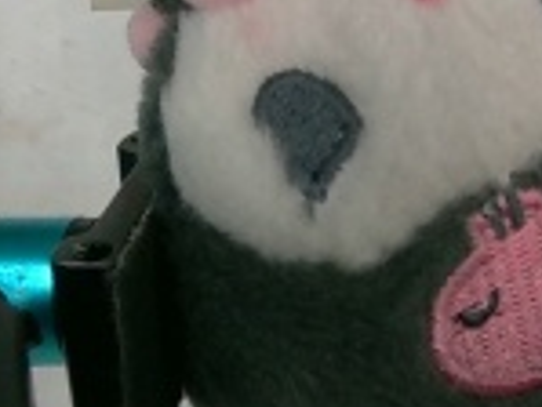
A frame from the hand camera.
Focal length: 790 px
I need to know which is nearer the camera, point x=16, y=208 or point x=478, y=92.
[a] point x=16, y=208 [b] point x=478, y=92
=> [b]
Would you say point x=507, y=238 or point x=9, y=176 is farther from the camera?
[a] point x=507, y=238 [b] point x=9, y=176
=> [b]
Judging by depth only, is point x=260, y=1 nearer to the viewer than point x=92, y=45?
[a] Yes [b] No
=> [a]
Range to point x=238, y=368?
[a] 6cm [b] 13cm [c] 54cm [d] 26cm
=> [a]
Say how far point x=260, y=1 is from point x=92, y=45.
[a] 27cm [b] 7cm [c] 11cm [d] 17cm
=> [d]
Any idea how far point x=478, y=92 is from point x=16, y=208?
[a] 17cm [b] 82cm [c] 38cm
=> [a]
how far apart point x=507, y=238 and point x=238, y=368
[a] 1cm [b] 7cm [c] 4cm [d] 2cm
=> [d]
